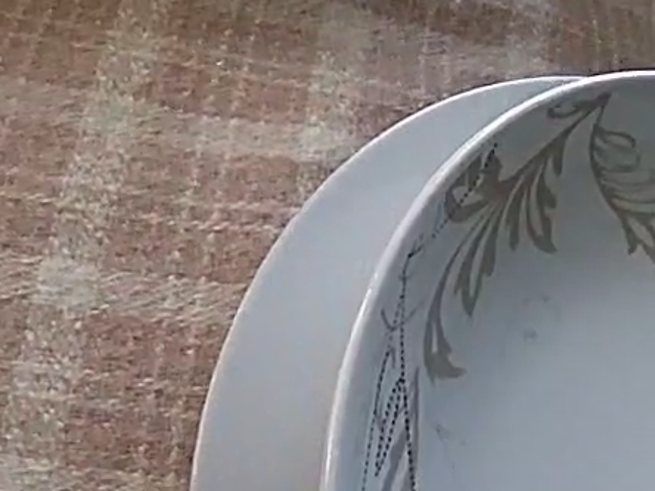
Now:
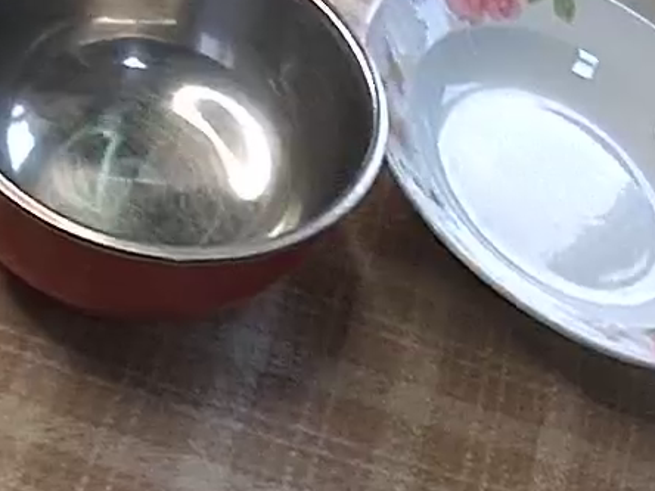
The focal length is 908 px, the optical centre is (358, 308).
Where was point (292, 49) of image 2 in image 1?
out of view
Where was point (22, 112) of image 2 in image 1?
out of view
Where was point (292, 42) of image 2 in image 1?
out of view
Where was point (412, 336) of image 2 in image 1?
out of view
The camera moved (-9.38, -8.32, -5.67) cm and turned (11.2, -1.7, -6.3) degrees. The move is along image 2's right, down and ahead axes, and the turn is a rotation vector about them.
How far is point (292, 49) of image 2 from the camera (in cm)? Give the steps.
Match in image 1: out of view, so can't triangulate
Depth ≈ 24.7 cm
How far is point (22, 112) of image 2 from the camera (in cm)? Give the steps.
Match in image 1: out of view, so can't triangulate
Depth ≈ 22.1 cm
